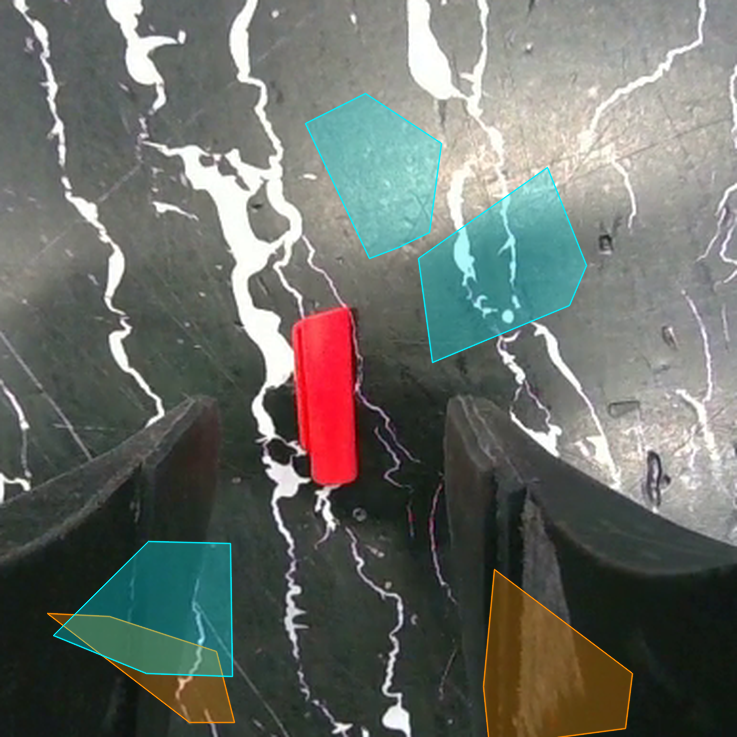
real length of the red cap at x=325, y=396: 4.2 cm
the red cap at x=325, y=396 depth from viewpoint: 17.6 cm
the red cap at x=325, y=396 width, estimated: 1.5 cm
